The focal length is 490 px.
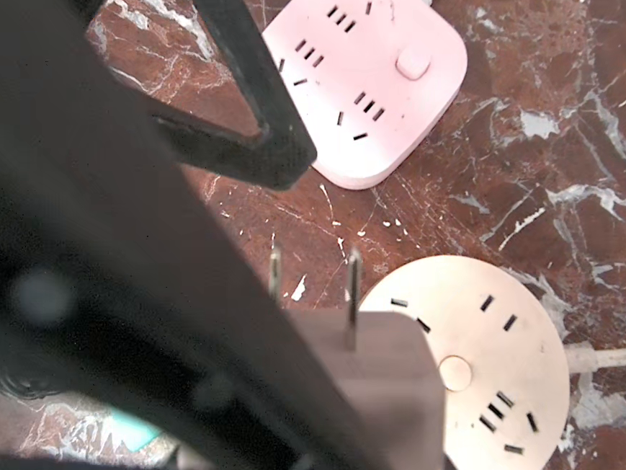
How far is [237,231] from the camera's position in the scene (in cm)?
27.2

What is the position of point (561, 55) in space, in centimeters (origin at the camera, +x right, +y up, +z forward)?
(14.3, 9.7, 27.6)

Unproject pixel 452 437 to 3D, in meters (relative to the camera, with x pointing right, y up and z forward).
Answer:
(0.062, -0.083, 0.226)

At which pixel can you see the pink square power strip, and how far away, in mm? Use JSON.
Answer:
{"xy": [365, 70], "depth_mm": 248}

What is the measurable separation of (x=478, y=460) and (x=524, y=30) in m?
0.217

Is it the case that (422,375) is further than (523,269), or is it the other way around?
(523,269)

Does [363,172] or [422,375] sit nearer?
[422,375]

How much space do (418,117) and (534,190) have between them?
78mm

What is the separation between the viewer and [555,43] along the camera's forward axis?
277 millimetres

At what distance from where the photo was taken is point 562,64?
0.275 metres

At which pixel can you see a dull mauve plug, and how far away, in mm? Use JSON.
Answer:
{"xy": [383, 399], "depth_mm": 73}

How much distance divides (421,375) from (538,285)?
0.691 feet

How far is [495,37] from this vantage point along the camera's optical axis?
0.917 ft

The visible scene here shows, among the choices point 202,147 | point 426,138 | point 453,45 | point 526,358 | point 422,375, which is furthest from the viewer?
point 426,138

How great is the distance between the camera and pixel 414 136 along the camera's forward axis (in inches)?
9.59

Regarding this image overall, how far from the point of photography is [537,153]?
0.884 ft

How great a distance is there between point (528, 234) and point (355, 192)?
95mm

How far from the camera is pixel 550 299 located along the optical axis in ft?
0.851

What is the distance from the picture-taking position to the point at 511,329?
0.230 metres
